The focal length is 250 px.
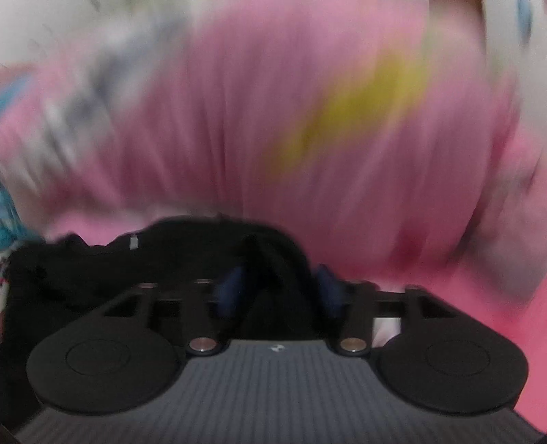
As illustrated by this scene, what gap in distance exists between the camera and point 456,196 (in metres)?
0.209

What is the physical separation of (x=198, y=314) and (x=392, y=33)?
0.252 m

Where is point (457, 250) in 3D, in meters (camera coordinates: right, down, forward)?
(0.220, 0.048, 0.255)

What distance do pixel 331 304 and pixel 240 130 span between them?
0.579ft

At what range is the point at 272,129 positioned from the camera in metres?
0.208

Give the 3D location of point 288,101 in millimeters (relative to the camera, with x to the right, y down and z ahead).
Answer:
(9, -90, 195)

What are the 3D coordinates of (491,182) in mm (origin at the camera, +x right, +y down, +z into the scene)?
(223, -31, 197)

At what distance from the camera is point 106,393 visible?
0.033 m

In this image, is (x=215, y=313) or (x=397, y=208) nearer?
(x=215, y=313)

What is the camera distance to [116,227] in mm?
264

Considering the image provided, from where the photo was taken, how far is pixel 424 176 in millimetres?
199

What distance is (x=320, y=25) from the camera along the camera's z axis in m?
0.174

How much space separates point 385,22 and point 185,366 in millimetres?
272

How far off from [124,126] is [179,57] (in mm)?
90

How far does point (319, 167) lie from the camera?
21.1cm

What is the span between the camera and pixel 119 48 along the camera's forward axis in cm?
20.1

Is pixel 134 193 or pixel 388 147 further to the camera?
pixel 134 193

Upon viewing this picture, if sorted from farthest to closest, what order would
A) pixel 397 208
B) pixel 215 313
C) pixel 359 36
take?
pixel 397 208 > pixel 359 36 > pixel 215 313

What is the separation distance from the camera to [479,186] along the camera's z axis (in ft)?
0.658

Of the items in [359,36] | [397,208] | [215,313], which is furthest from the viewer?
[397,208]

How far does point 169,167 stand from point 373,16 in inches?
9.90

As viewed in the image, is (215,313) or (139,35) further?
(139,35)

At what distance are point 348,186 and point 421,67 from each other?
0.127 m
